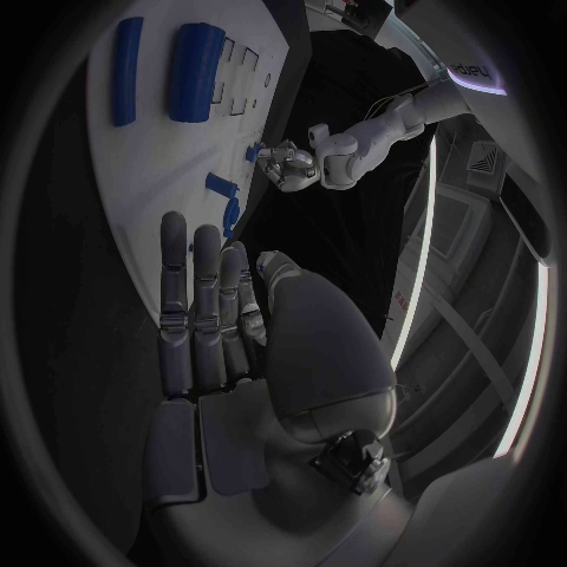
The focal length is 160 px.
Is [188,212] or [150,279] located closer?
[150,279]

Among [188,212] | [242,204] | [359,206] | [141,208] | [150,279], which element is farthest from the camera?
[359,206]

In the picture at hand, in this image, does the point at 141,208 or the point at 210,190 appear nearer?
the point at 141,208

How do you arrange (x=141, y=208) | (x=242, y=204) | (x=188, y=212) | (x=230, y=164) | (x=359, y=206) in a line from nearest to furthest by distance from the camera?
(x=141, y=208) → (x=188, y=212) → (x=230, y=164) → (x=242, y=204) → (x=359, y=206)

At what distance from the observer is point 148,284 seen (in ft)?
0.392

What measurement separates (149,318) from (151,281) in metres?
0.071

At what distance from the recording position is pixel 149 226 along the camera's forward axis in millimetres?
100

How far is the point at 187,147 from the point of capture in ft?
0.406

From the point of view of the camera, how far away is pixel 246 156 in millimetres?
276

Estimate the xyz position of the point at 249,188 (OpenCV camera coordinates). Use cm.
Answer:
(-8.7, -23.2, 44.6)

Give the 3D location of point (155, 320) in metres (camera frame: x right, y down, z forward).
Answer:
(-0.165, 0.039, 0.174)

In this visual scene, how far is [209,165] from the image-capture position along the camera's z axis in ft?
0.521

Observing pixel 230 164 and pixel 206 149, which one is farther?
pixel 230 164

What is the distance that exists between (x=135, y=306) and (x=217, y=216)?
199mm

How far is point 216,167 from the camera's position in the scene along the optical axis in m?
0.176

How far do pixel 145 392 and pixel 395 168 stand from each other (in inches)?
59.91

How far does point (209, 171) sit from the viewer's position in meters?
0.164

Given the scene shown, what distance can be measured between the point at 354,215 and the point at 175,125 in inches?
38.34

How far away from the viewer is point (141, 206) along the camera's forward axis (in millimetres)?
90

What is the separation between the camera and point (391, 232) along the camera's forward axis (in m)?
0.980

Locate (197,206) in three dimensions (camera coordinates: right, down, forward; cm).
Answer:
(-9.6, -7.4, 16.7)

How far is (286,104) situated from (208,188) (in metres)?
0.479

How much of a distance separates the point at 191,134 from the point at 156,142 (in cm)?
4.8
